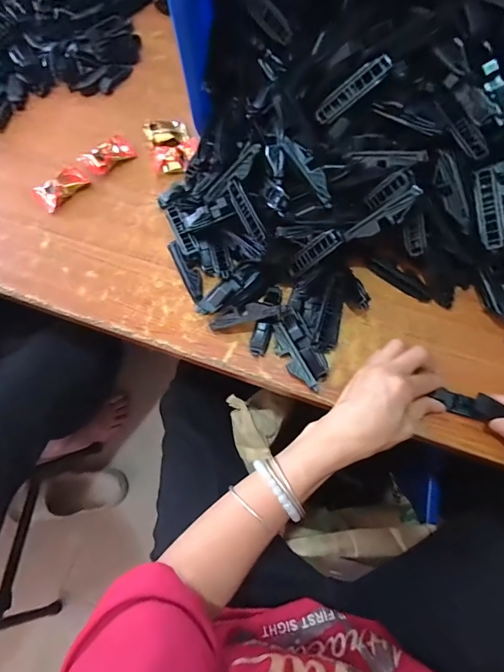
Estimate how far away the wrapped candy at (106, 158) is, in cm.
47.2
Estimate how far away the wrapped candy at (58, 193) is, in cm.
45.9
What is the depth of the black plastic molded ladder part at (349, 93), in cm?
35.4
